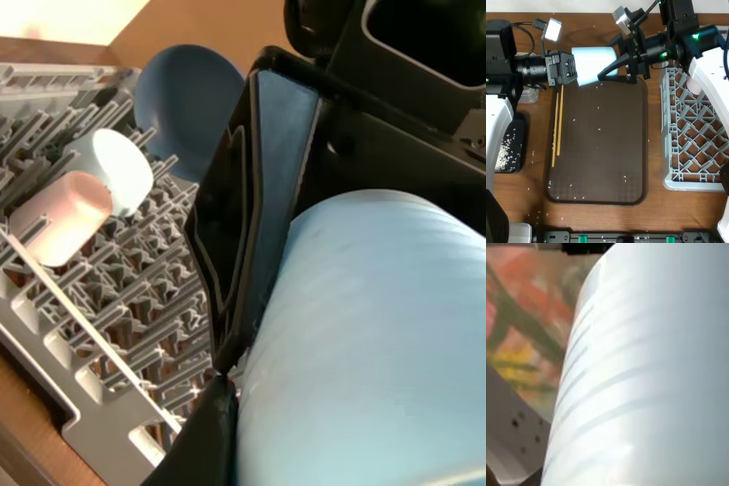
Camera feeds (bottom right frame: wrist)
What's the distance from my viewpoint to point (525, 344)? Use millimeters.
Roughly 1278 millimeters.
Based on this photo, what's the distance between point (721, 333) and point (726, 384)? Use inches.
Roughly 0.4 inches.
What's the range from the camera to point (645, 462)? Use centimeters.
Roughly 6.9 centimeters.
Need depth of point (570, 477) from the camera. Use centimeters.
Roughly 8.0 centimeters.
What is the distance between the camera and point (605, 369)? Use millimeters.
Roughly 86 millimeters.
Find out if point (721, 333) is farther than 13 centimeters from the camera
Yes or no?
No.
